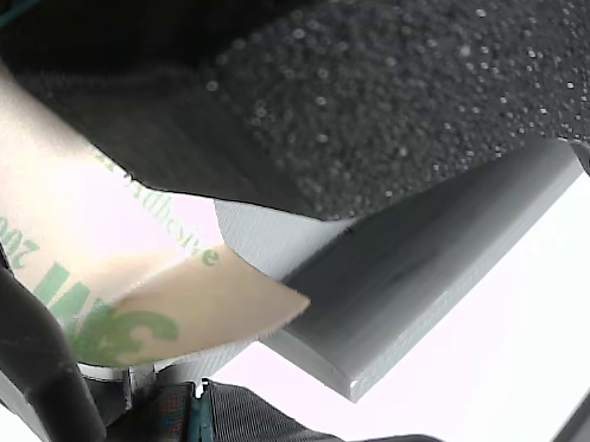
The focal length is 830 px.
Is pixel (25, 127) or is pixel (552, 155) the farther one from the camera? pixel (552, 155)
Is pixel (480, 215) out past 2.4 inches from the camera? yes
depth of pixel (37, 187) about 3.5 inches
